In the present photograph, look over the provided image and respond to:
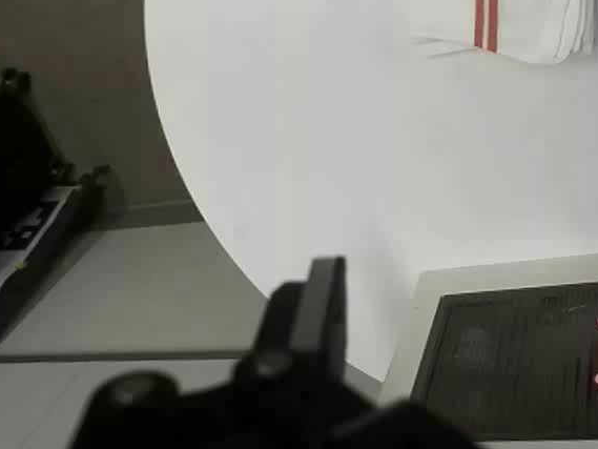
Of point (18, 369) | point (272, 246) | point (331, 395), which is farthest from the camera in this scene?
point (18, 369)

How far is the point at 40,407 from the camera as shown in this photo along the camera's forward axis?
4.891 feet

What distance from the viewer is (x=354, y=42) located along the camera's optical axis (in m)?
0.75

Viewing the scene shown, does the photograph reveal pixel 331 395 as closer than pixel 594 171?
Yes

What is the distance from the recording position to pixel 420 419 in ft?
0.31

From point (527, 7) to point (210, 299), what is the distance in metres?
1.09

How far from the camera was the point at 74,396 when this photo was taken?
147.3 cm

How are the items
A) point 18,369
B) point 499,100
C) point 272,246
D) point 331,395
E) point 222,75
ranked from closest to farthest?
1. point 331,395
2. point 499,100
3. point 222,75
4. point 272,246
5. point 18,369

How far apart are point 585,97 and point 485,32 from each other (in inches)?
5.59

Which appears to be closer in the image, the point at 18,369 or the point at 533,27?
the point at 533,27

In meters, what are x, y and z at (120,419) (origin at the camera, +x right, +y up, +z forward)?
(-0.022, -0.025, 0.104)

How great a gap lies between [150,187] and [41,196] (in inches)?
10.66

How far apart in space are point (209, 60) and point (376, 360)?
0.44 meters

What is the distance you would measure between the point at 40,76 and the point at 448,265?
1458 millimetres

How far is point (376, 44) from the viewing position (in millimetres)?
746

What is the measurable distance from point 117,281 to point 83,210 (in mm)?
398

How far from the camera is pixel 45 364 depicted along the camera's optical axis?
5.266 feet

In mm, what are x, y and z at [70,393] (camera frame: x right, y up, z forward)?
(-405, -305, 1483)

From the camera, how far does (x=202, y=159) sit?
3.040 ft

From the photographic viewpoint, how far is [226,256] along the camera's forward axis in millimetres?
1675

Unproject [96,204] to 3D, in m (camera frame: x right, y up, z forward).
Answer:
(-0.528, 0.055, 2.147)

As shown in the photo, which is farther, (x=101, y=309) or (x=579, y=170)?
(x=101, y=309)

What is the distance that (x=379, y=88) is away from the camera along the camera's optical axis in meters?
0.77
